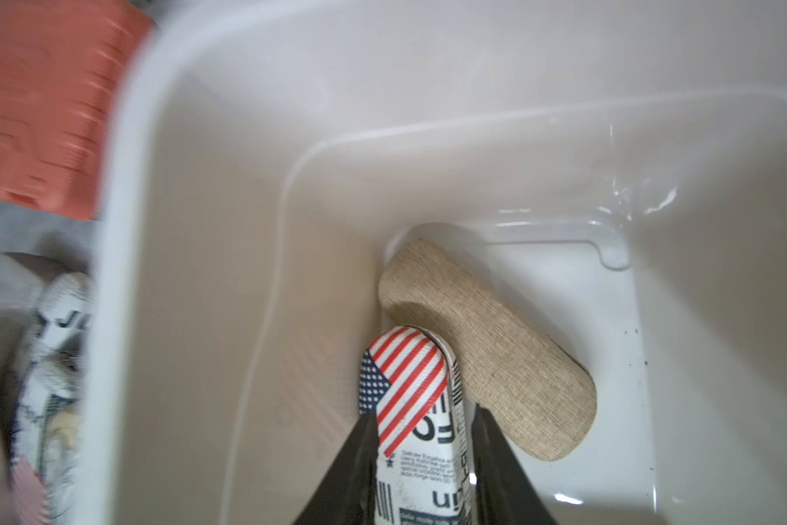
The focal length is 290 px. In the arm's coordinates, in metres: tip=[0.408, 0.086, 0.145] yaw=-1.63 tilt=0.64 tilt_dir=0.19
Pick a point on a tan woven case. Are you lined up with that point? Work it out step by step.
Tan woven case: pixel (491, 354)
Where the gripper would land if lowered straight down: (443, 377)
Gap right in the image: about 0.028 m
Gap up in the image: about 0.011 m
Image right, in the arm's axes = (cos(yaw), sin(yaw)) = (cos(-1.63), sin(-1.63)) = (-0.059, -0.998)
Image up, in the arm's axes = (-sin(yaw), cos(yaw)) = (0.998, -0.059)
Move = gap right * image right + gap up * image up = 0.028 * (-0.059, -0.998) + 0.011 * (0.998, -0.059) = (0.009, -0.029) m
Goal = tip + move = (0.408, 0.086) + (0.009, -0.029) = (0.417, 0.057) m
Length of the move = sqrt(0.009^2 + (-0.029)^2) = 0.030 m
Lined up (within 0.02 m)? 0.030 >= 0.02, so no
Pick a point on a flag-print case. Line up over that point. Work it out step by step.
Flag-print case: pixel (409, 386)
Where the gripper would land if lowered straight down: (443, 377)
Gap right in the image: about -0.020 m
Gap up in the image: about -0.006 m
Image right, in the arm's axes = (cos(yaw), sin(yaw)) = (cos(-1.63), sin(-1.63)) = (-0.059, -0.998)
Image up, in the arm's axes = (-sin(yaw), cos(yaw)) = (0.998, -0.059)
Move = gap right * image right + gap up * image up = -0.020 * (-0.059, -0.998) + (-0.006) * (0.998, -0.059) = (-0.005, 0.020) m
Goal = tip + move = (0.408, 0.086) + (-0.005, 0.020) = (0.403, 0.106) m
Length of the move = sqrt((-0.005)^2 + 0.020^2) = 0.021 m
Lined up before the move (within 0.02 m)? 0.021 >= 0.02, so no
